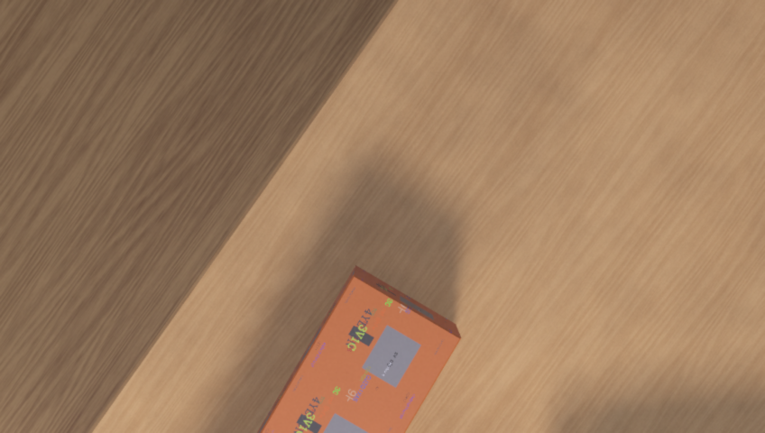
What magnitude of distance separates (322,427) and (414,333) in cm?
7.2

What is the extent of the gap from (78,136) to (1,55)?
12.7 centimetres

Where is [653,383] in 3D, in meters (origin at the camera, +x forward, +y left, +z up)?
(0.900, -0.160, -0.099)

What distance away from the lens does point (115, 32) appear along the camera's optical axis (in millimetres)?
1747

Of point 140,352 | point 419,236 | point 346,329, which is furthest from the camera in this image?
point 140,352

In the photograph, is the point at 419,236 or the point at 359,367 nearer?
the point at 359,367

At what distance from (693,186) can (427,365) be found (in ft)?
0.644

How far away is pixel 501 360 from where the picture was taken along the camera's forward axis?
0.900 meters

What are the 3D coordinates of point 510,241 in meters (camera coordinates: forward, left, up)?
(0.896, -0.075, -0.015)

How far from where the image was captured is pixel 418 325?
2.729 feet

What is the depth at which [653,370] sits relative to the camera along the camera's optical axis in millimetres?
900

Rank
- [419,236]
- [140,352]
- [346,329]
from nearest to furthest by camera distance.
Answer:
[346,329] → [419,236] → [140,352]

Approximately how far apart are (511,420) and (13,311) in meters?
0.996

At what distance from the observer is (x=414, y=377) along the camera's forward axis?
0.833 m

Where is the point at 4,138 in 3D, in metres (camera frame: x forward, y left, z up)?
(1.753, 0.434, 0.089)

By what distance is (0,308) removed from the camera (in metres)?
1.763

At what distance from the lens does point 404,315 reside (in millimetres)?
831

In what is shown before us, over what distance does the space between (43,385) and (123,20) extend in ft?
1.413

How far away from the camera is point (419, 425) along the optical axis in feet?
2.958

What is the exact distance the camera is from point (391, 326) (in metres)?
0.832

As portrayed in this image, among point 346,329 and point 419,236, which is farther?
point 419,236

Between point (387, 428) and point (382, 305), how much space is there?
0.068 meters

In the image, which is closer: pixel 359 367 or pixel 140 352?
pixel 359 367
